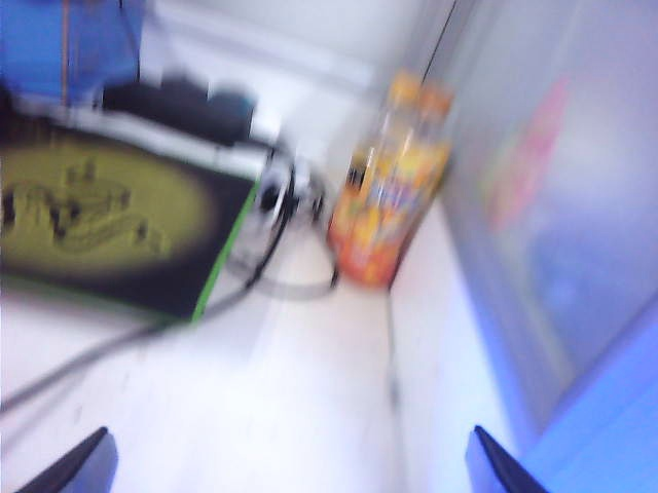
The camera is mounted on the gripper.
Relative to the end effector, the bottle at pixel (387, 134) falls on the right.
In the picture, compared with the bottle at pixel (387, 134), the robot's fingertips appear lower.
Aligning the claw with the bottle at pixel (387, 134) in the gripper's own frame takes 0.051 m right and 0.062 m down.
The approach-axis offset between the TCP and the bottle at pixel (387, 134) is 0.377 m.
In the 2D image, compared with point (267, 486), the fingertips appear higher.
